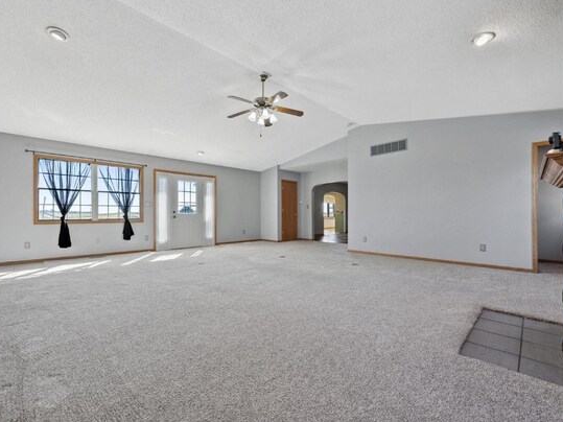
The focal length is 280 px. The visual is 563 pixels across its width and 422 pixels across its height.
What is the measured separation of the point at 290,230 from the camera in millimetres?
10114

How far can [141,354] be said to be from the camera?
195 centimetres

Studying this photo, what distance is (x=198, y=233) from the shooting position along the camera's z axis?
27.3 feet

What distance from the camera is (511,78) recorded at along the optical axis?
12.2 ft

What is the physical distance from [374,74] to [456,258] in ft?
12.6

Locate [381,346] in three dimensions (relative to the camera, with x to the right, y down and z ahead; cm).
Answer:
(74, 101, 211)

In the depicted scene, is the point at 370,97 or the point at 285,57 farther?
the point at 370,97

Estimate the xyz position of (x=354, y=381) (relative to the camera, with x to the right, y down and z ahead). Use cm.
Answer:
(43, 101, 166)

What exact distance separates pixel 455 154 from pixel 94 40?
6059 mm

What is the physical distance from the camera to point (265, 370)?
1.77 meters

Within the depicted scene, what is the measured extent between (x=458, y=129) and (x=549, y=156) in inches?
171

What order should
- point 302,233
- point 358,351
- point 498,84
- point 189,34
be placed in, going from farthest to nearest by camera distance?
point 302,233, point 498,84, point 189,34, point 358,351

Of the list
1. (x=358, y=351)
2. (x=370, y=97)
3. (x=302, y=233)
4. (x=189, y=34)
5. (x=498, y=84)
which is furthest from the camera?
(x=302, y=233)

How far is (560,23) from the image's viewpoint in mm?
2643

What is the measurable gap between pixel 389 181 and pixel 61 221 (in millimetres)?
7159

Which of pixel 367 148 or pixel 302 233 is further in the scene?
pixel 302 233

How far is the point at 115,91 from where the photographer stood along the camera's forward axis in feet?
14.2

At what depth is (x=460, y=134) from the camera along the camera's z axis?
5.52m

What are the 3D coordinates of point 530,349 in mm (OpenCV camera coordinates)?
(1854, 1037, 2150)

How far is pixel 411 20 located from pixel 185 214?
6.89m

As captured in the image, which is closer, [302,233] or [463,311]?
[463,311]

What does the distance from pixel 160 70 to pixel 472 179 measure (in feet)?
18.5

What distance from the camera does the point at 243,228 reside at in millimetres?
9584
